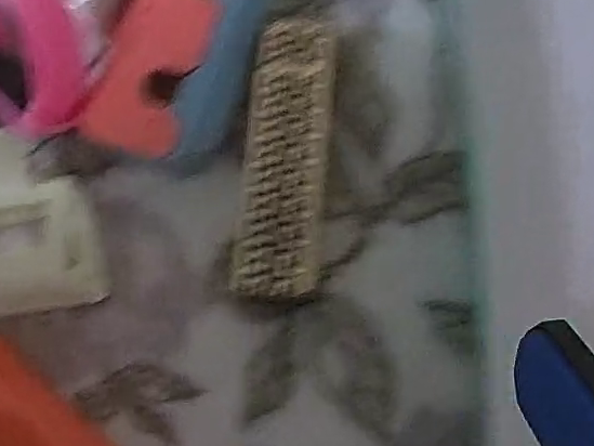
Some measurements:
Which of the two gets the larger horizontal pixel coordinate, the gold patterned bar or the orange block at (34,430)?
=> the gold patterned bar
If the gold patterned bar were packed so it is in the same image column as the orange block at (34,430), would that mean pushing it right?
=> no
